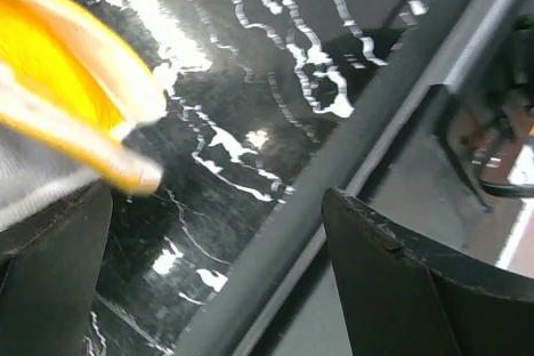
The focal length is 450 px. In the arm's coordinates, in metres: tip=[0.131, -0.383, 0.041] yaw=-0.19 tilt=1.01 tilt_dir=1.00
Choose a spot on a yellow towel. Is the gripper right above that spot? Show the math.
Yellow towel: at (8, 46)
Going straight down, the gripper lands at: (174, 195)
Gap right in the picture: about -0.063 m
Gap up in the picture: about 0.050 m
Picture right, in the arm's axes = (cos(yaw), sin(yaw)) = (cos(-0.19), sin(-0.19)) = (0.982, -0.189)
Picture up, in the arm's axes = (-sin(yaw), cos(yaw)) = (0.189, 0.982)
Move = gap right * picture right + gap up * picture up = -0.063 * (0.982, -0.189) + 0.050 * (0.189, 0.982) = (-0.052, 0.061) m
Target = tip + move = (0.131, -0.383) + (-0.052, 0.061) = (0.079, -0.322) m
Distance to move = sqrt((-0.052)^2 + 0.061^2) = 0.080 m
Lined up (within 0.02 m)? 0.080 >= 0.02, so no
